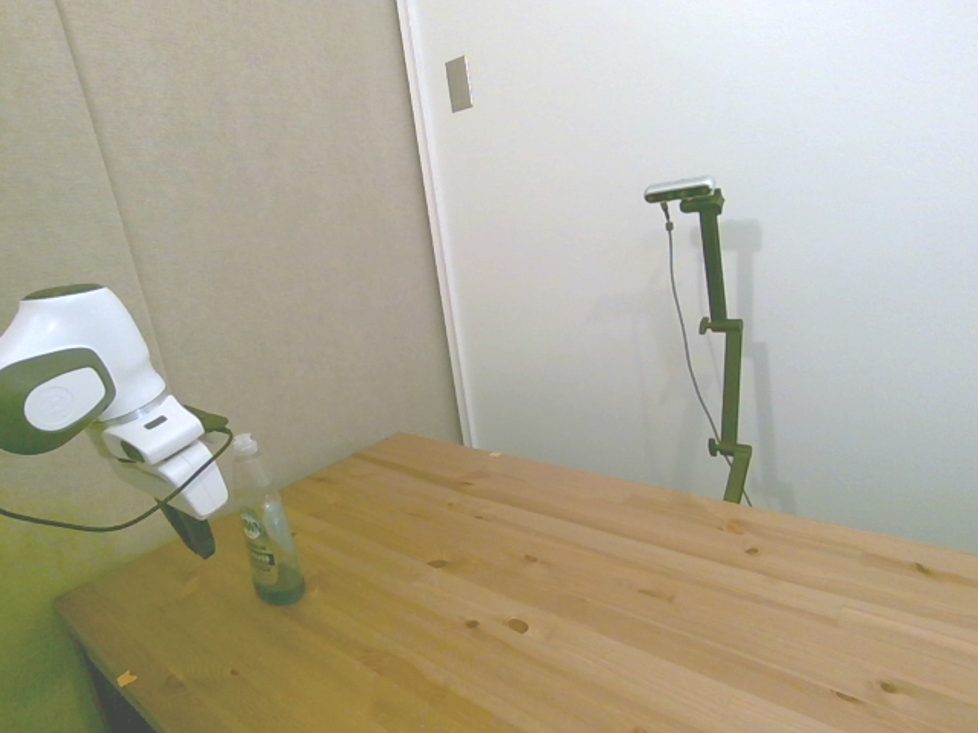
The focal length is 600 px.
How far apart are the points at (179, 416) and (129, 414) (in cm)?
4.6
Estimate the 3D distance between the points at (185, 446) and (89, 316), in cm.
15.6
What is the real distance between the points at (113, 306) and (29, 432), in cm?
14.6
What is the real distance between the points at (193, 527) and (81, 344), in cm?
25.4
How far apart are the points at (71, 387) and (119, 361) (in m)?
0.064
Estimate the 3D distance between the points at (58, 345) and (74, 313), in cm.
3.5
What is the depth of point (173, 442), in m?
0.613
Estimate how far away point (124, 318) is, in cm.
61.2
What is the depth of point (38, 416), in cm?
52.0
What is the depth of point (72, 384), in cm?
54.5
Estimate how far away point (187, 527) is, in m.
0.705
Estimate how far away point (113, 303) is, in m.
0.604
